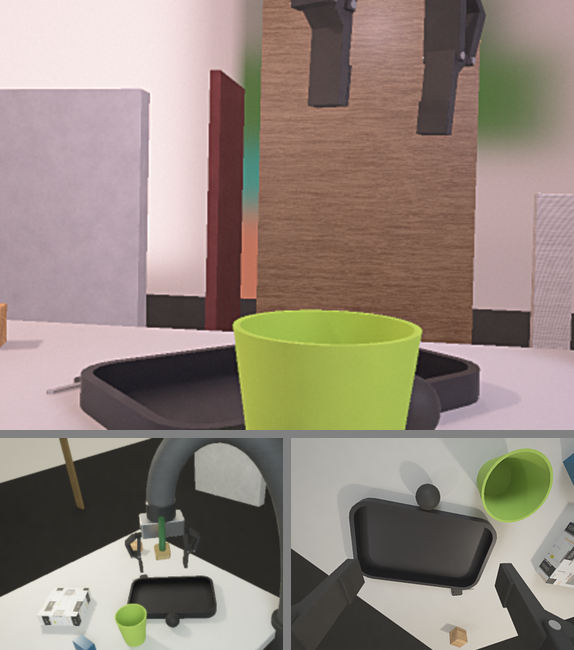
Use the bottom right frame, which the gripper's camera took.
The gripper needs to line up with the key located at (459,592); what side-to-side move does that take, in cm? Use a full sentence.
The side offset from the fingertips to the key located at (459,592) works out to 4.9cm to the right.
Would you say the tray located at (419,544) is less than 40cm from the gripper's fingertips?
yep
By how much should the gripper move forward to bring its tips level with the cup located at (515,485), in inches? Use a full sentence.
Only counting the approach direction, the cup located at (515,485) is forward of the fingertip plane by 6.9in.
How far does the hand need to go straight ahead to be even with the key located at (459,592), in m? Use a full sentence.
The gripper's remaining advance to be level with the key located at (459,592) is 0.200m.
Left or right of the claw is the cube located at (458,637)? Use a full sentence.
Horizontally, the cube located at (458,637) is offset from the gripper to the right.
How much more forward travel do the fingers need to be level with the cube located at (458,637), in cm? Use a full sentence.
Along where the gripper points, the separation between its tips and the cube located at (458,637) is 17.6cm.
